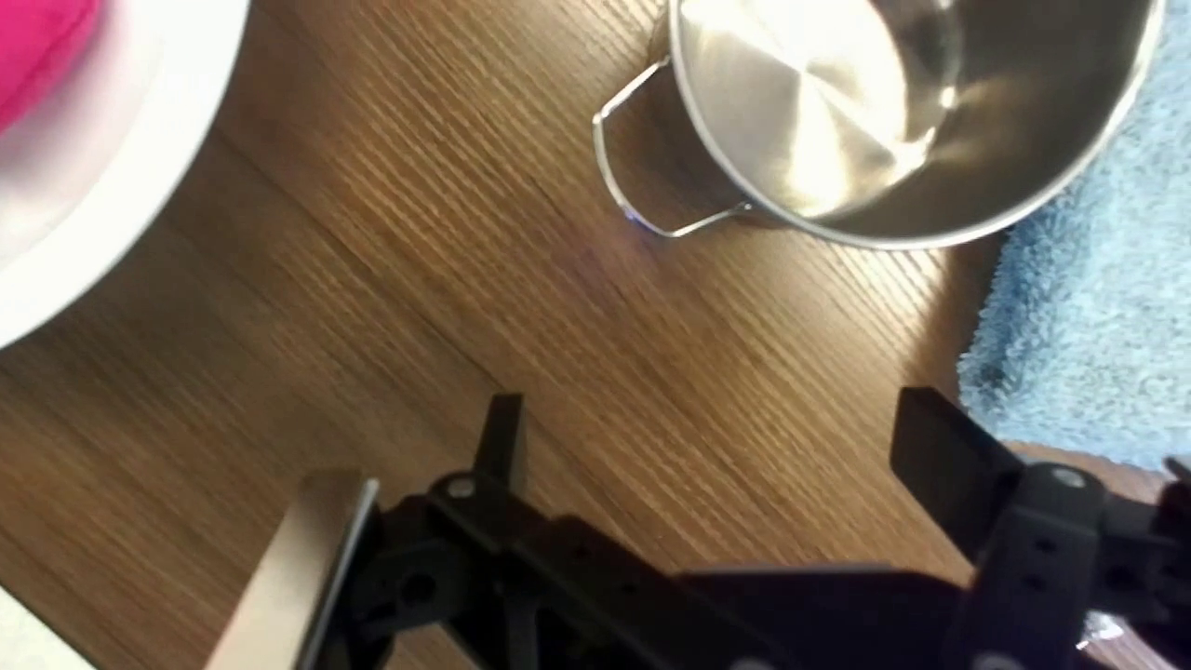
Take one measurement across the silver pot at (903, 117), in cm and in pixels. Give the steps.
Real size ≈ 12.5 cm
Edge pixels: (594, 124), (1117, 124)
Apparent size = 1117 − 594 = 523 px
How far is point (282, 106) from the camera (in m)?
0.20
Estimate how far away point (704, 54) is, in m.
0.20
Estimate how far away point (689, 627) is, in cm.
7.5
